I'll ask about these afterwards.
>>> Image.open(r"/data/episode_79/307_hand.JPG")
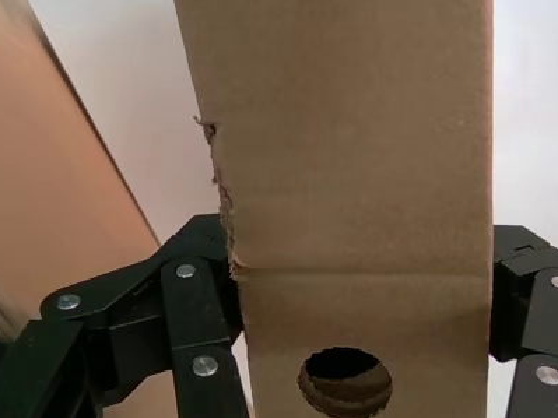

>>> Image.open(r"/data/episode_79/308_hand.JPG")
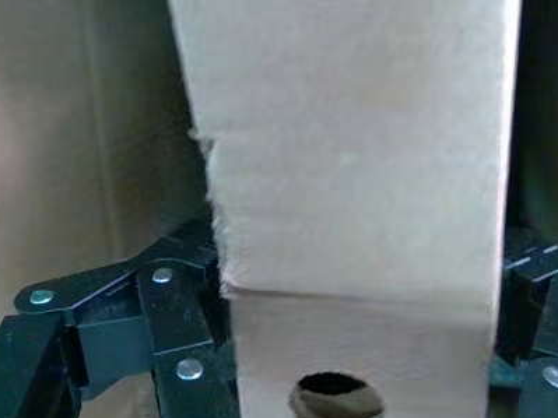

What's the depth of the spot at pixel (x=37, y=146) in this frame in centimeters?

29.3 centimetres or so.

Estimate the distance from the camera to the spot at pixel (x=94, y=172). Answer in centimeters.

The camera is 34.1 centimetres from the spot at pixel (x=94, y=172).

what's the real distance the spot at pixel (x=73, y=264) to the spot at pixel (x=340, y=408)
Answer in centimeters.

I'd say 21.9 centimetres.

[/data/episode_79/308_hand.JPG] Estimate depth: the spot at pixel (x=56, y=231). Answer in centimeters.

31.3 centimetres or so.

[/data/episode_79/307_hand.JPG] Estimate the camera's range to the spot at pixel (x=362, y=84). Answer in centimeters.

The depth is 10.7 centimetres.

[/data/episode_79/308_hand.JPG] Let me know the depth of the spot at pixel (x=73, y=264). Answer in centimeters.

Its depth is about 32.7 centimetres.

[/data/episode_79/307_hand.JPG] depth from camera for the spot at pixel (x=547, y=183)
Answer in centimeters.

Estimated at 38.0 centimetres.

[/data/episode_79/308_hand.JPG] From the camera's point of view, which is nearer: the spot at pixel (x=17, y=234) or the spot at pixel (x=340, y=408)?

the spot at pixel (x=340, y=408)

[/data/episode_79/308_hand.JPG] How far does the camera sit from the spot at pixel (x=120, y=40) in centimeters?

Maybe 36.2 centimetres.

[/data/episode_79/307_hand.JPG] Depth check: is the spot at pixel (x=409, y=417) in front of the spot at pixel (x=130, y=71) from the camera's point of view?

Yes.

